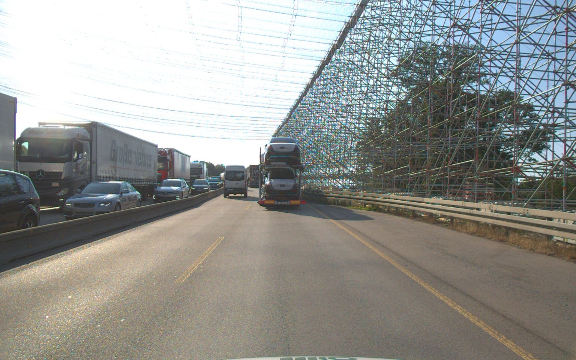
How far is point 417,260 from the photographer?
949 cm

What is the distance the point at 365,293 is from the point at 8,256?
642 centimetres

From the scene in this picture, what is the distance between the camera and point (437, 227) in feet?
53.3

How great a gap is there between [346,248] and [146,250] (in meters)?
4.44

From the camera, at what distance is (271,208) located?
2700 centimetres

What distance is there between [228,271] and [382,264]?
2815 mm

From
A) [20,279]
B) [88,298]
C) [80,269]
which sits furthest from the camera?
[80,269]

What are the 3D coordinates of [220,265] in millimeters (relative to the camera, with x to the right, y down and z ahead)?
(-1289, 1497, 8653)

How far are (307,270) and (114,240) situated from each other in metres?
6.08

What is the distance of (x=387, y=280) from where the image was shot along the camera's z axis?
7511 mm

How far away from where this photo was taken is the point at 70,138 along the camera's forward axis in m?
21.1

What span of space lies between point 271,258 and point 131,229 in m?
6.92

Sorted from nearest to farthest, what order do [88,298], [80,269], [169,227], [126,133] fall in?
[88,298] < [80,269] < [169,227] < [126,133]

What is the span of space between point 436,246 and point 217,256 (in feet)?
17.4

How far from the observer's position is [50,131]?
20593 millimetres

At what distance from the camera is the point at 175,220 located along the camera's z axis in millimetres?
18034

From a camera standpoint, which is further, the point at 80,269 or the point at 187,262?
the point at 187,262

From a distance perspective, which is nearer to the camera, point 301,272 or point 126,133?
point 301,272

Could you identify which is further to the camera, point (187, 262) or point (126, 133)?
point (126, 133)

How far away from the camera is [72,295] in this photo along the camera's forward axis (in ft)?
20.8

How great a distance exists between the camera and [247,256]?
9.69 m

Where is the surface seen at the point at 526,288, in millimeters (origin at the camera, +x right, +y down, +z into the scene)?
(3398, 1540, 7036)

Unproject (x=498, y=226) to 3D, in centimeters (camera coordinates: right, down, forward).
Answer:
(598, 137, 1409)
